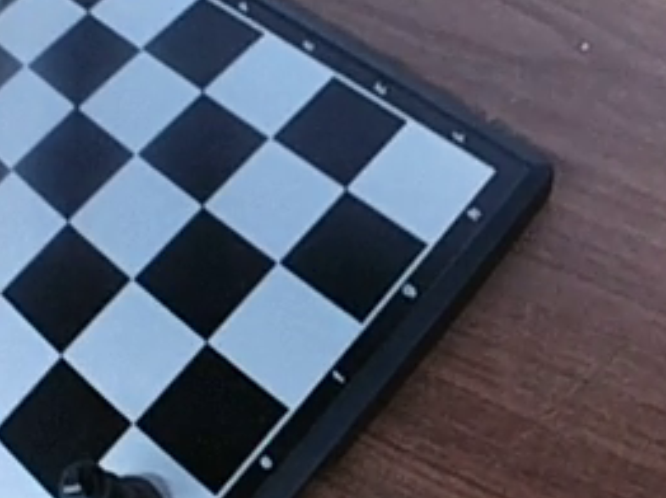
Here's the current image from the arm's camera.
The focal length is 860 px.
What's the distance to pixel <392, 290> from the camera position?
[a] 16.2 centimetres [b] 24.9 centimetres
[b] 24.9 centimetres
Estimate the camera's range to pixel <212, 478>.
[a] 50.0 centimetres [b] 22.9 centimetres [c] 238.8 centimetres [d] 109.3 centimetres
[b] 22.9 centimetres
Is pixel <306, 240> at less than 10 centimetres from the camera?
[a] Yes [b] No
[b] No
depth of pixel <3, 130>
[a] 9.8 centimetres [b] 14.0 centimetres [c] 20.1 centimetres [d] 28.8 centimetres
[d] 28.8 centimetres
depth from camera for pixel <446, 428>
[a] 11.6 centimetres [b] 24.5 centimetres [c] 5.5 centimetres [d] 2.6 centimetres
[b] 24.5 centimetres
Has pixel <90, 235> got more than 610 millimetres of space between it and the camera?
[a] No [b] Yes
[a] No
